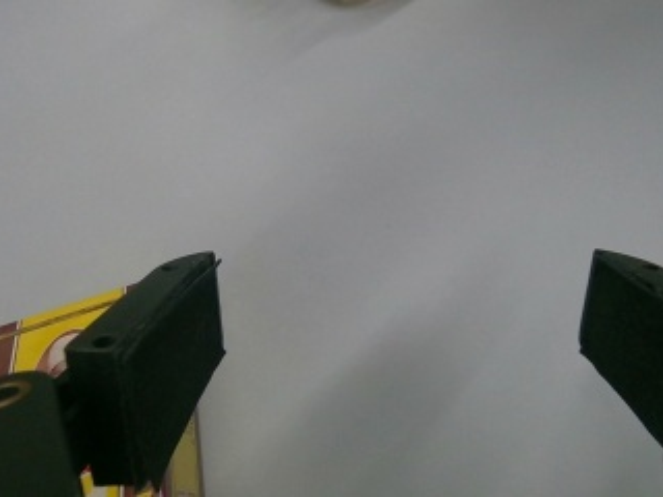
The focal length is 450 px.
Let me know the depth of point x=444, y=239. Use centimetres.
approx. 16.3cm
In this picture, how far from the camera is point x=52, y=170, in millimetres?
approx. 224mm
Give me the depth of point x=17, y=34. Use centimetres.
approx. 30.6cm
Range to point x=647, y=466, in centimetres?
approx. 11.5cm
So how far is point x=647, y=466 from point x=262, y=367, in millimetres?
approx. 114mm
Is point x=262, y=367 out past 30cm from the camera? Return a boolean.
false
